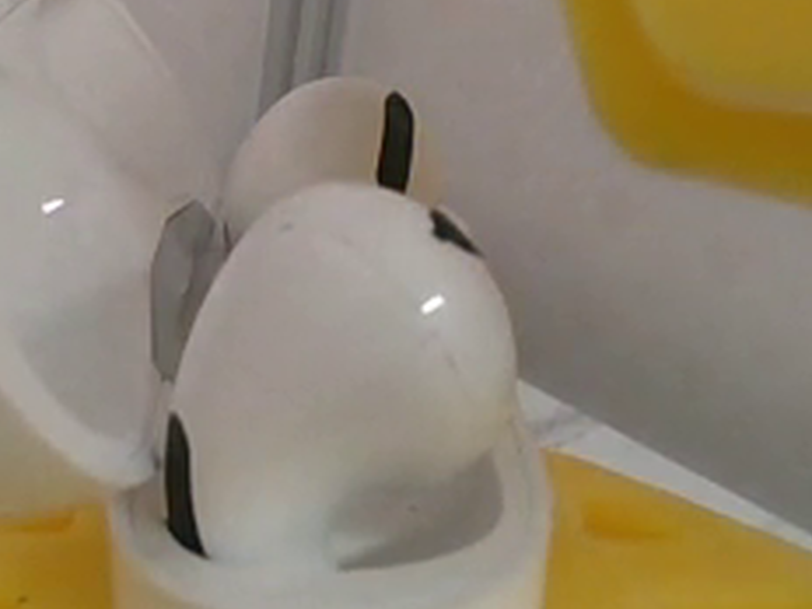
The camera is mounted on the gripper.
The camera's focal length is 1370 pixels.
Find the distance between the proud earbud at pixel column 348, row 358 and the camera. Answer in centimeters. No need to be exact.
It's roughly 6 centimeters from the lens.
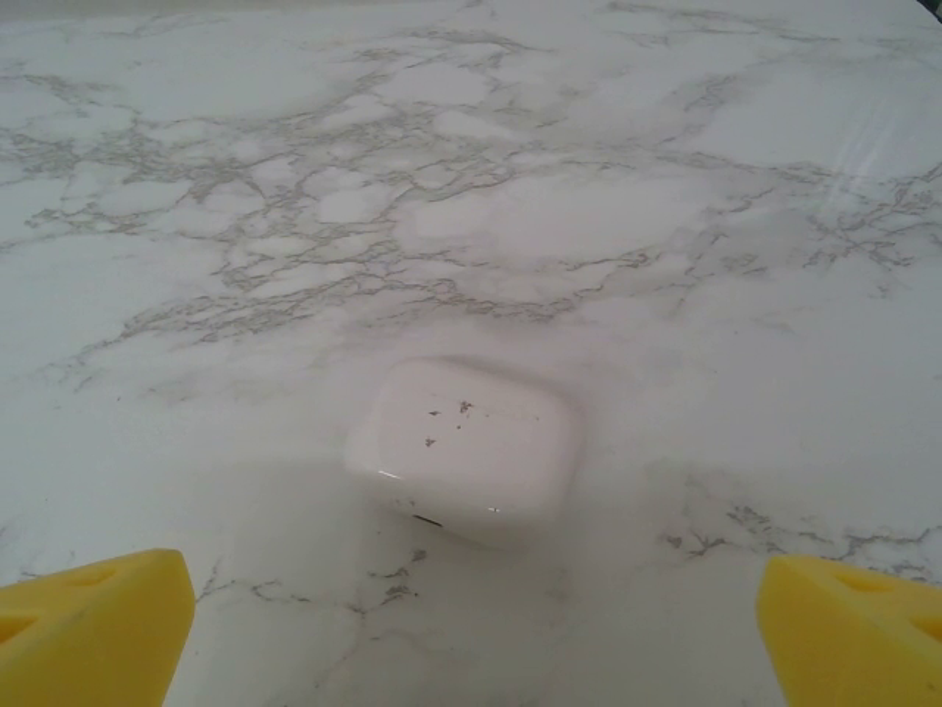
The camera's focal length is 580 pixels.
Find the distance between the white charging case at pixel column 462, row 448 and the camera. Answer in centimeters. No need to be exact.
It's roughly 15 centimeters from the lens.
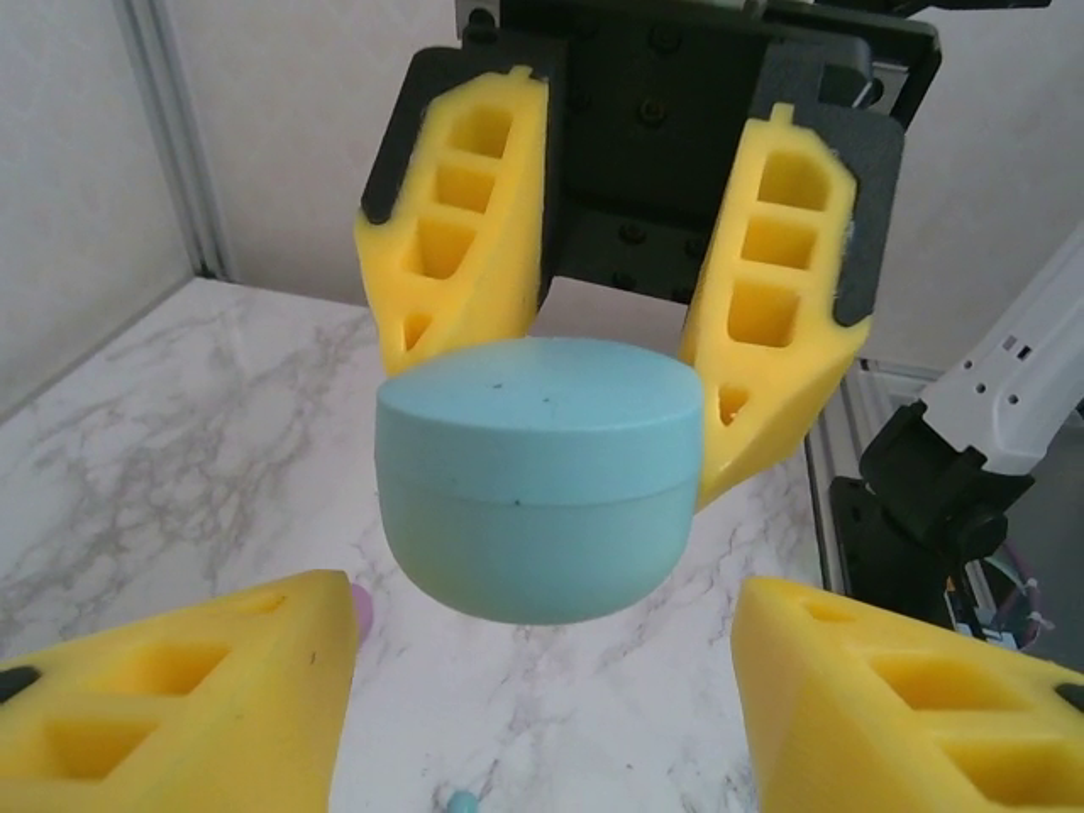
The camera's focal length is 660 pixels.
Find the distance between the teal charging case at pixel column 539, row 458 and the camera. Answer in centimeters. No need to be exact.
It's roughly 6 centimeters from the lens.
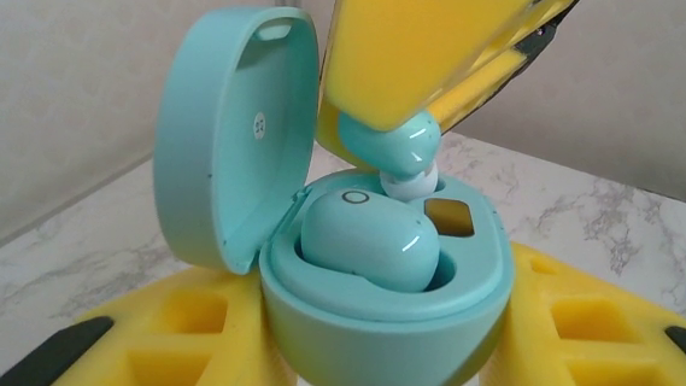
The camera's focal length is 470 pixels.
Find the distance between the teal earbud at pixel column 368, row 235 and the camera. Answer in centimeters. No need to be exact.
It's roughly 6 centimeters from the lens.
